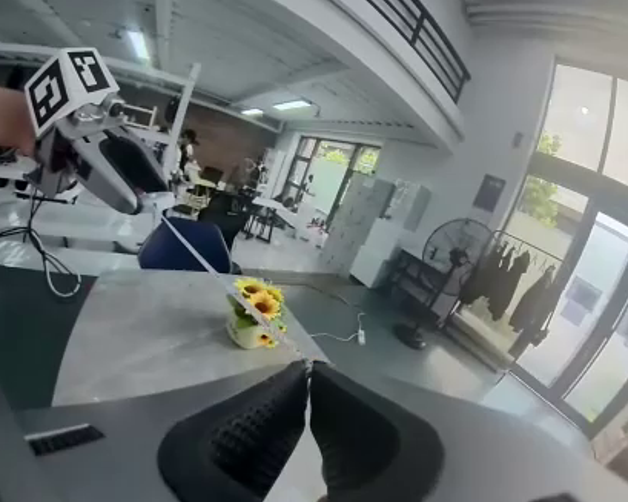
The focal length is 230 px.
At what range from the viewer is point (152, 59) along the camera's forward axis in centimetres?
259.1

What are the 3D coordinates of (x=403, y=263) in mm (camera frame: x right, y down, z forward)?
(1390, 196, 3476)

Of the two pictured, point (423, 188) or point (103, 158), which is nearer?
point (103, 158)

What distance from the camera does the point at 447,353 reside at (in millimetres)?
2454

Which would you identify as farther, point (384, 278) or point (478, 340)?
point (384, 278)

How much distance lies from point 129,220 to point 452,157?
13.720ft

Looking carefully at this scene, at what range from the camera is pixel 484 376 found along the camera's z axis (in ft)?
7.22

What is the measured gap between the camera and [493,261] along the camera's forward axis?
2.48 m

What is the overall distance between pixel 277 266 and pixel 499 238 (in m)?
3.17

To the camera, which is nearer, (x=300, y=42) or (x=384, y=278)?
(x=300, y=42)

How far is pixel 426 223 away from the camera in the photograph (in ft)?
11.01

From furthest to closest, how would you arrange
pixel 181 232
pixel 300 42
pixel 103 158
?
1. pixel 300 42
2. pixel 181 232
3. pixel 103 158

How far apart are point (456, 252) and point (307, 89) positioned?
341.7 centimetres

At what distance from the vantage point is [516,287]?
7.248ft

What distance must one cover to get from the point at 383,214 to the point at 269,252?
2.02 m

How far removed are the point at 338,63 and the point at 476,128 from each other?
223.2cm

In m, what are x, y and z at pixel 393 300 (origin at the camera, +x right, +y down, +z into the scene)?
(1.144, 0.708, 3.185)

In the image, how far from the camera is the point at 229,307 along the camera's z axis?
76.2 centimetres

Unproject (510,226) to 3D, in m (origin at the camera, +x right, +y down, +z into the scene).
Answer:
(2.706, -0.327, 2.615)

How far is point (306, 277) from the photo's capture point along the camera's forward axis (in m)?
3.37

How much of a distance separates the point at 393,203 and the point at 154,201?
11.726 ft

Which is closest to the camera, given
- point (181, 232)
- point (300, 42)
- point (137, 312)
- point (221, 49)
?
point (137, 312)

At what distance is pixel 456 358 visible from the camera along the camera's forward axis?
242.1 cm
